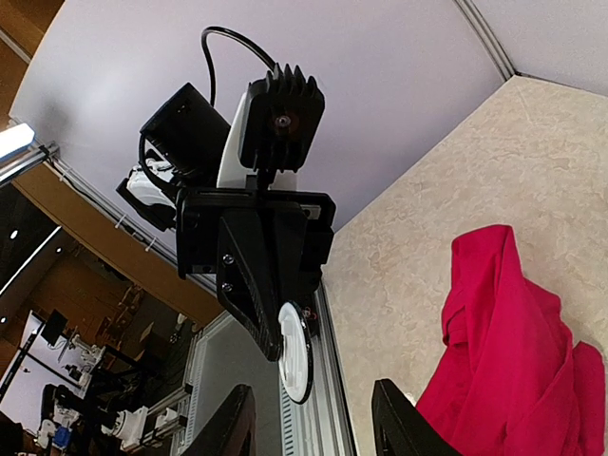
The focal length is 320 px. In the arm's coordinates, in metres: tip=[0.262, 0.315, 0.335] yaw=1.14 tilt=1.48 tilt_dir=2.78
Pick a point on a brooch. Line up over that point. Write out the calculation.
Brooch: at (296, 352)
Spot straight below the gripper: below the image
Offset right in the image ≈ -0.011 m
Offset up in the image ≈ 0.027 m
Image right, in the arm's axes = (cos(yaw), sin(yaw)) = (cos(1.14), sin(1.14)) = (0.418, 0.909)
Image up, in the arm's axes = (-sin(yaw), cos(yaw)) = (-0.909, 0.418)
Move = offset right * image right + offset up * image up = -0.011 * (0.418, 0.909) + 0.027 * (-0.909, 0.418) = (-0.029, 0.001) m
Goal = tip + move = (0.262, 0.315) + (-0.029, 0.001) = (0.233, 0.316) m
Distance to move = sqrt((-0.029)^2 + 0.001^2) = 0.029 m
Lined up before moving (within 0.02 m)? 0.029 >= 0.02, so no
